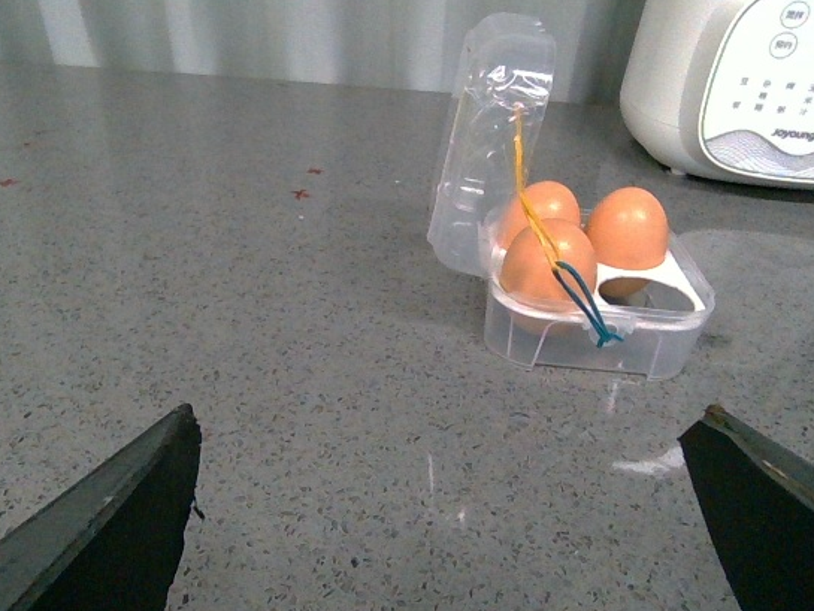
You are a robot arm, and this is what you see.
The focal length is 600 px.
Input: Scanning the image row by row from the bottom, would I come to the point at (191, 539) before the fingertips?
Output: yes
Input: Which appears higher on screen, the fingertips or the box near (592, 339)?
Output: the box near (592, 339)
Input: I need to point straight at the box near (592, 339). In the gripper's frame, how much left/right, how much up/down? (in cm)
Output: right: 7.8 cm, down: 7.1 cm
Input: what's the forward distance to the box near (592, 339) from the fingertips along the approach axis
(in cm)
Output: 13.3 cm
